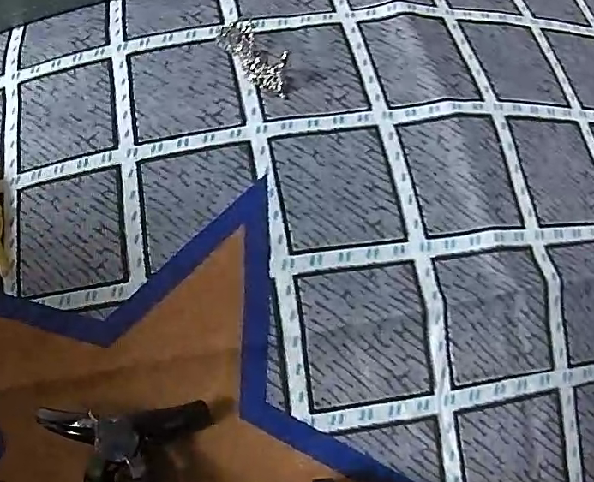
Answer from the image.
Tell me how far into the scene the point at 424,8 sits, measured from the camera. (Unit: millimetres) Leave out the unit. 177
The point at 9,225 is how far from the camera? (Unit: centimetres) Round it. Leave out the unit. 14
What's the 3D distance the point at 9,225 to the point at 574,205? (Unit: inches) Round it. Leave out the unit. 7
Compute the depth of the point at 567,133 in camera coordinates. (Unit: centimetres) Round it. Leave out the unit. 16
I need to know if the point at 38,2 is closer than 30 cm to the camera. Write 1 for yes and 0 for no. 1
